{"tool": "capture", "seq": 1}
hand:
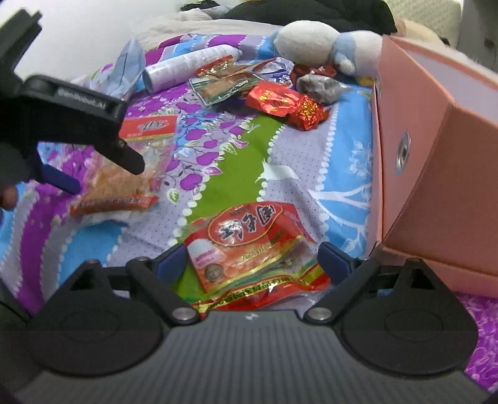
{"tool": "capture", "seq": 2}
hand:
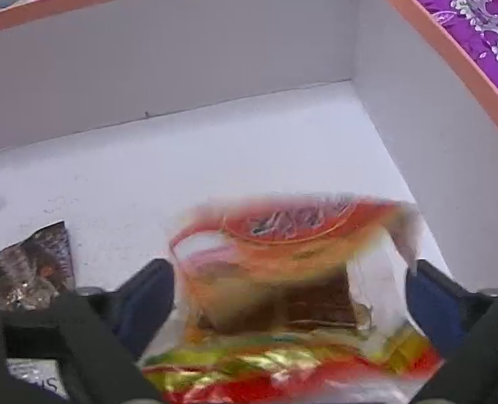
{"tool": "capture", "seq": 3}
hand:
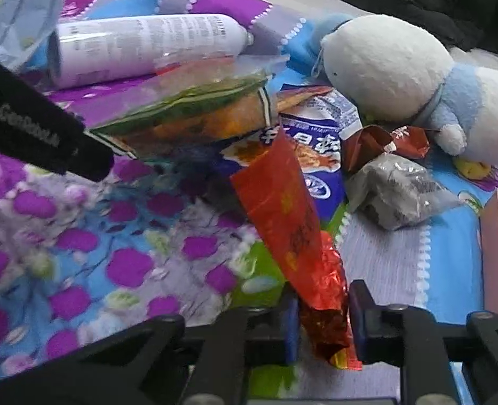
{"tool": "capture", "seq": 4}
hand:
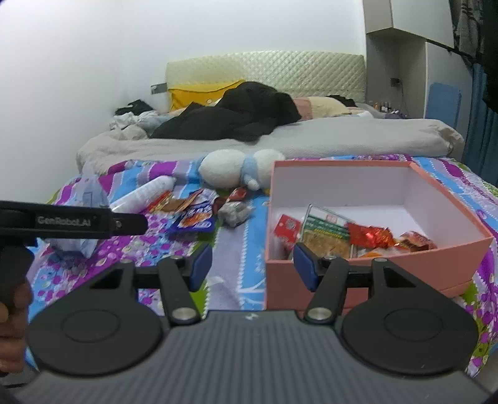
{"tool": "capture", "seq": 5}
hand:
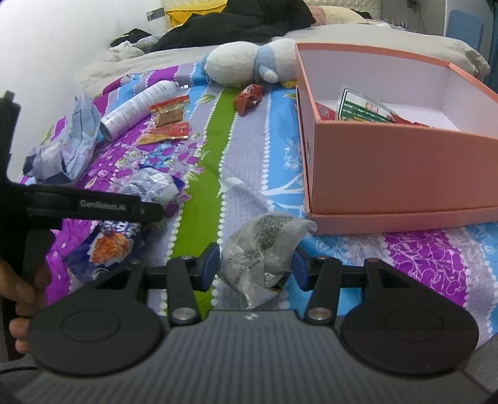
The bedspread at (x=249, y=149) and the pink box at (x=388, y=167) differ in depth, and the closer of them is the pink box.
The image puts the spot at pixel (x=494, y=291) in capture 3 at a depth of 213 mm.
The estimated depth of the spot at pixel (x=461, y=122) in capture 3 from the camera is 321 mm.
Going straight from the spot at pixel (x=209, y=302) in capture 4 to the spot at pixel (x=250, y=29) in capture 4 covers 2109 mm.
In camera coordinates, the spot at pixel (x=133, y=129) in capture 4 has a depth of 1025 mm.
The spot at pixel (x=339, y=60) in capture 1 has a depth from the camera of 347 mm.
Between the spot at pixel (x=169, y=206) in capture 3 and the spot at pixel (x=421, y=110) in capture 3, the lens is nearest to the spot at pixel (x=169, y=206) in capture 3.
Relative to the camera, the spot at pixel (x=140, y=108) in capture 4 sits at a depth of 1859 mm.
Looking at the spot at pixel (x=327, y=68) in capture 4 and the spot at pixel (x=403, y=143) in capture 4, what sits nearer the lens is the spot at pixel (x=403, y=143) in capture 4.
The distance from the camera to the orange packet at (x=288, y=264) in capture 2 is 134 mm.
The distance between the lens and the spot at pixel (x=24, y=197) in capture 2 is 337 mm.
